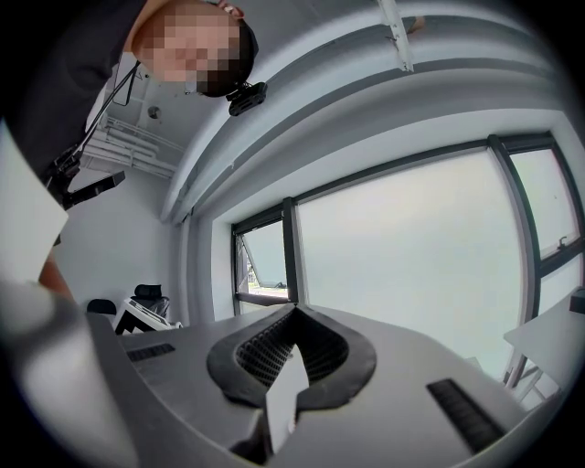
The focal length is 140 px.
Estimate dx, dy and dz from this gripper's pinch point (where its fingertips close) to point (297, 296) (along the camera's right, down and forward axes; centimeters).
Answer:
(2.1, 42.0, 87.0)

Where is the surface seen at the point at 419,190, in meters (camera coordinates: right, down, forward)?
(0.770, -0.267, 0.674)

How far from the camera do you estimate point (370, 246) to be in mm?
824

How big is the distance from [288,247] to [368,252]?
590 millimetres

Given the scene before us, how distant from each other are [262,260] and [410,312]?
1.447 meters

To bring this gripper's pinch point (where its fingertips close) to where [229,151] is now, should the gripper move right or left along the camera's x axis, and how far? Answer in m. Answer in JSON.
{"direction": "left", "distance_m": 0.428}

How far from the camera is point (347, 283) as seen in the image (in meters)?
0.878

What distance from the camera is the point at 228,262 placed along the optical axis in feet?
4.970

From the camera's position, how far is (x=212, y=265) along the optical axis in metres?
1.349

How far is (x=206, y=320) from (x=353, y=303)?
67.43 inches

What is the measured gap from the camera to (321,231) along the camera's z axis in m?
1.038

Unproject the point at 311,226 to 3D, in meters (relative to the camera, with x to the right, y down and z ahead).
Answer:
(0.124, -0.056, 1.095)

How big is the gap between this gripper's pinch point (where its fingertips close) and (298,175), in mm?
856

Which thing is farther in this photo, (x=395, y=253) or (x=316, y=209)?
(x=316, y=209)

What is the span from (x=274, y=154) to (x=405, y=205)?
0.953m

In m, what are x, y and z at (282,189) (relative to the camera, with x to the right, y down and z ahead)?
(-0.096, -0.327, 1.008)

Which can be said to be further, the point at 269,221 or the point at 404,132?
the point at 269,221

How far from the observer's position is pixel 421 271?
24.63 inches

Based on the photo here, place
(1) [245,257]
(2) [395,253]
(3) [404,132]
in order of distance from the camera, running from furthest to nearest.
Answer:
(1) [245,257] → (2) [395,253] → (3) [404,132]

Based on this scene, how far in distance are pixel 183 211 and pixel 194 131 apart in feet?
4.263

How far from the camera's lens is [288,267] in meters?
1.061

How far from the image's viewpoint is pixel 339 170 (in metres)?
0.824

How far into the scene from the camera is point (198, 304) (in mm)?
1543

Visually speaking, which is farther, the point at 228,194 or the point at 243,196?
the point at 228,194

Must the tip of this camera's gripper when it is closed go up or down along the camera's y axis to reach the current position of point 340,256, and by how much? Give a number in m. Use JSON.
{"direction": "down", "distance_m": 0.109}

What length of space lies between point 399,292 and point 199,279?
2.096 meters

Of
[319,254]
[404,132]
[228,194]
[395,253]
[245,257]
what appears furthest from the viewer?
[245,257]
